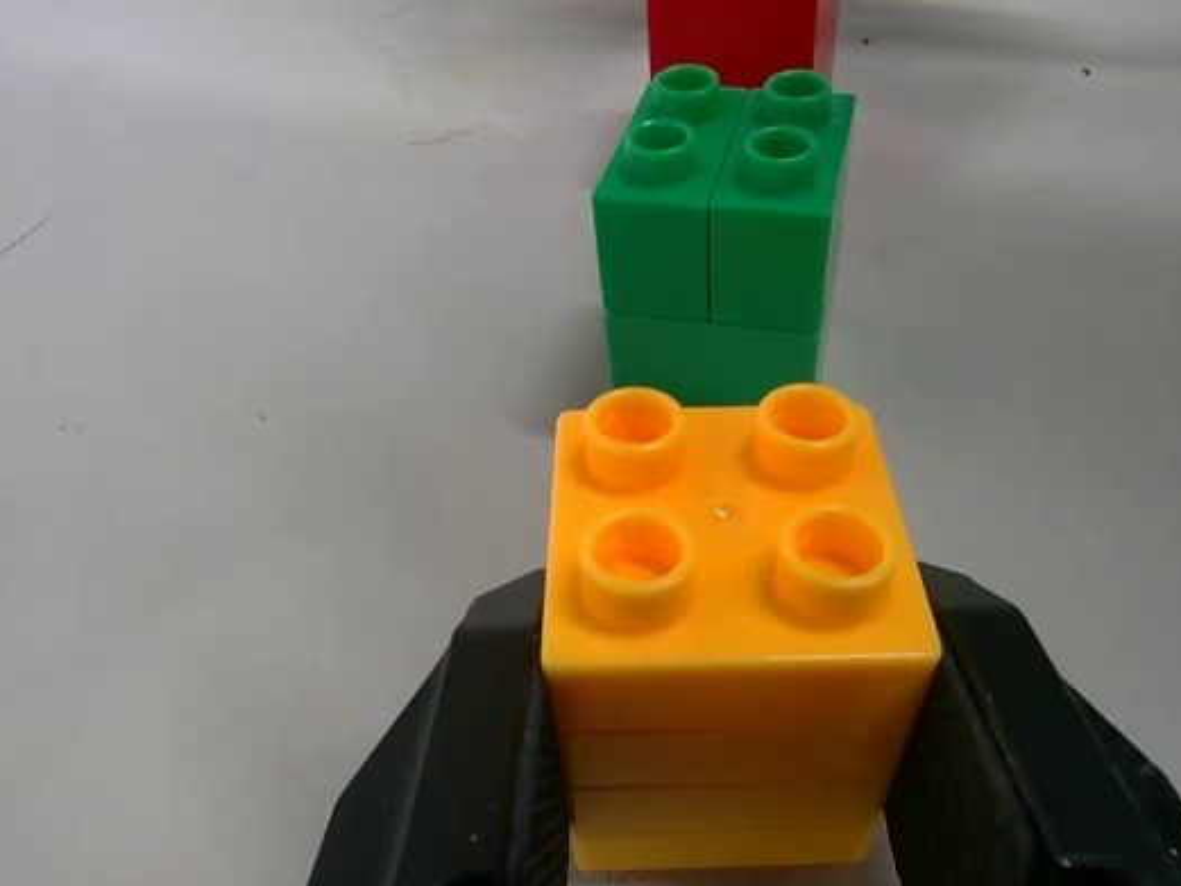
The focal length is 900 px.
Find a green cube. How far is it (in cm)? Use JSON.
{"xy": [656, 191], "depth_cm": 11.4}
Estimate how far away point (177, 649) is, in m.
0.12
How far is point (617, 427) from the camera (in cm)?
9.1
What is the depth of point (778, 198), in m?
0.11
